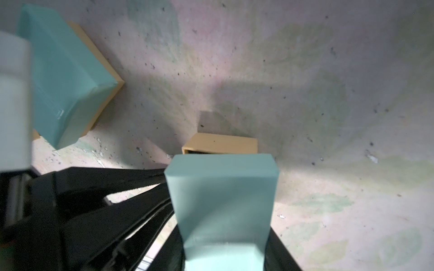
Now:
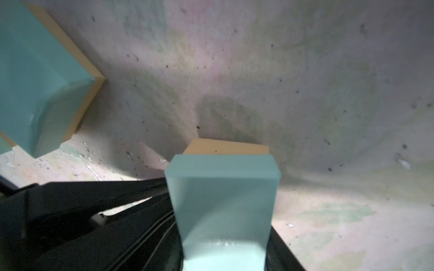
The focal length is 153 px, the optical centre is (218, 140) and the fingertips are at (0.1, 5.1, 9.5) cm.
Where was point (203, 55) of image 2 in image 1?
[209, 66]
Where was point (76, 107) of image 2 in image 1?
[98, 106]
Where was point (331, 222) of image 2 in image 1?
[316, 213]
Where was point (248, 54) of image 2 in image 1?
[245, 66]
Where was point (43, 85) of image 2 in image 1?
[75, 86]
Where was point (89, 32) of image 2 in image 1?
[114, 44]
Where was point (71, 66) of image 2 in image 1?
[100, 71]
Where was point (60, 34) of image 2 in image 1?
[90, 45]
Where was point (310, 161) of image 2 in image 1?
[297, 156]
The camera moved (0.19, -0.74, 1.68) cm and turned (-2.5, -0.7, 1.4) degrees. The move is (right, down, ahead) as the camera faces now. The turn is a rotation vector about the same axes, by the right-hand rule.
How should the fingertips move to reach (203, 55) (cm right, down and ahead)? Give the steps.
Same point in image 1: (209, 66)
Lens distortion: small
Without the rotation = (209, 66) rotated by (2.5, 0.7, -1.4) degrees = (209, 58)
Shift in x = 209 - 203 = 6 px, too small to triangulate
Depth by eye ~ 8.2 cm
Right of the camera ~ -0.8 cm
Down from the camera ~ -4.3 cm
Offset = (right, down, depth) - fingertips = (-0.8, -4.3, 8.2) - (0.1, 5.1, 9.5) = (-0.9, -9.4, -1.3) cm
Would closing now pinch that exact spot? no
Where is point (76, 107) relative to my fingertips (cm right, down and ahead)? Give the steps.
Same point in image 1: (98, 106)
Lens distortion: small
Without the rotation = (98, 106) rotated by (2.5, 0.7, -1.4) degrees = (99, 102)
Shift in x = 99 - 76 = 23 px
Pixels from centre = 99 - 218 = -119 px
Depth = (focal length * move right - pixels from centre * move ahead) / shift = (153 * 0.19 - (-119) * 1.68) / 23 = (29.07 - (-199.92)) / 23 = 228.99 / 23 = 10.0 cm
Right of the camera ~ -9.3 cm
Down from the camera ~ -2.0 cm
Offset = (right, down, depth) - fingertips = (-9.3, -2.0, 10.0) - (0.1, 5.1, 9.5) = (-9.4, -7.1, 0.5) cm
Would closing now pinch that exact spot? no
